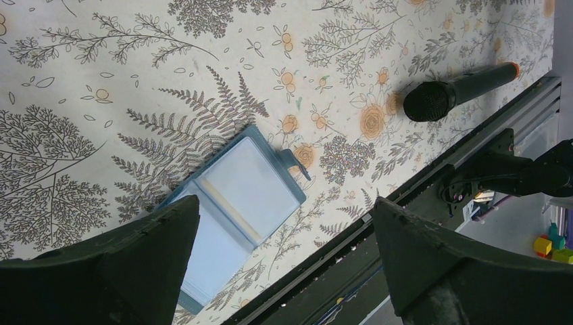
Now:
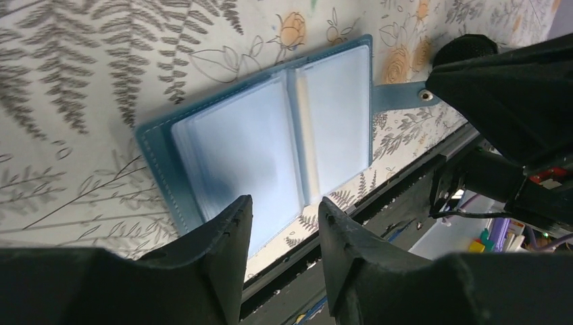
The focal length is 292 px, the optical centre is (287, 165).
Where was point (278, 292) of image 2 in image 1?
[316, 279]
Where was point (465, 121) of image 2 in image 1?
[465, 133]
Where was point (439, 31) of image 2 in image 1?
[405, 83]
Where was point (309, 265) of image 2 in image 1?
[337, 260]
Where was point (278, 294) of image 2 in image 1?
[316, 280]
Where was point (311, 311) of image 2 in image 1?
[348, 295]
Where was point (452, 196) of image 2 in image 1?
[476, 198]
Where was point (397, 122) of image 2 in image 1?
[386, 151]
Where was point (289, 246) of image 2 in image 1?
[317, 246]
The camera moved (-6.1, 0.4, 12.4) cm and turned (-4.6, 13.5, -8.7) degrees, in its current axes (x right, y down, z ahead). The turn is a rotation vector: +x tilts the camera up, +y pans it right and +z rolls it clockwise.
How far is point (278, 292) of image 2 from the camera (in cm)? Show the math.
Match in image 1: (316, 279)
Lens distortion: small
Corrected for the turn = (316, 279) rotated by (4.6, -13.5, 8.7) degrees = (232, 252)
Parallax in x = 232 - 278 = -46 px
Pixels from centre = 232 - 287 = -55 px
Depth = (focal length * move right - pixels from centre * move ahead) / parallax = (292 * (-6.1) - (-55) * 12.4) / (-46) = (-1781.2 - (-682)) / (-46) = -1099.2 / (-46) = 23.9 cm
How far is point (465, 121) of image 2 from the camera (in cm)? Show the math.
Match in image 1: (465, 133)
Lens distortion: small
Corrected for the turn = (465, 133) rotated by (4.6, -13.5, 8.7) degrees = (386, 134)
Parallax in x = 386 - 465 = -79 px
Pixels from centre = 386 - 287 = 99 px
Depth = (focal length * move right - pixels from centre * move ahead) / parallax = (292 * (-6.1) - 99 * 12.4) / (-79) = (-1781.2 - 1227.6) / (-79) = -3008.8 / (-79) = 38.1 cm
